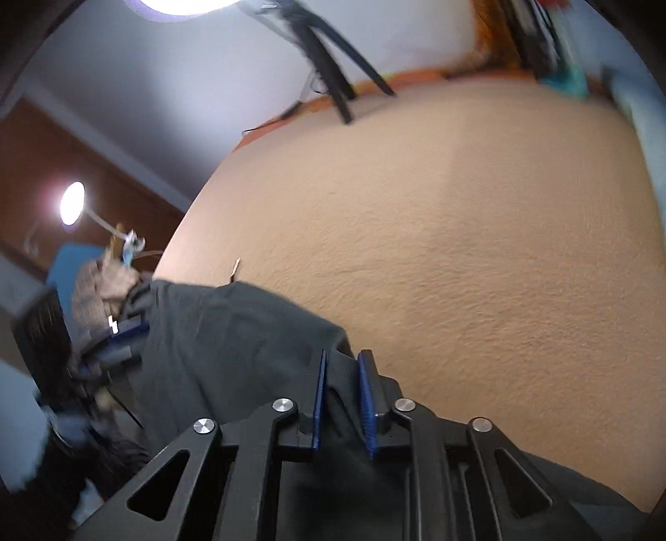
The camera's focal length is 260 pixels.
From the viewpoint, the surface at <152, 242> is farther than the surface at <459, 212> by approximately 1.150 m.
Looking at the surface at <385, 283> and the surface at <346, 366>, what sits nearer the lens is the surface at <346, 366>.
The 3D distance between the surface at <490, 243> and the surface at <385, 283> comes to 0.073 m.
The range from the camera to the surface at <490, 243> is 0.132 m.
